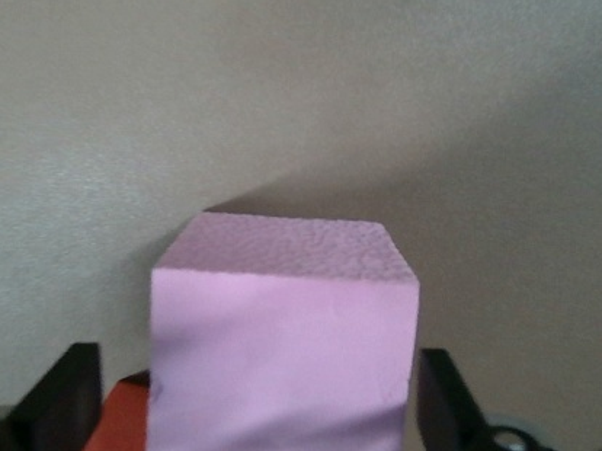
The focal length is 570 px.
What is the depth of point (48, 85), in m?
0.177
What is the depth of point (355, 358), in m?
0.125
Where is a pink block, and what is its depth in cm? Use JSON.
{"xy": [285, 316], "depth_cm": 12.4}
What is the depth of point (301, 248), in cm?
14.7
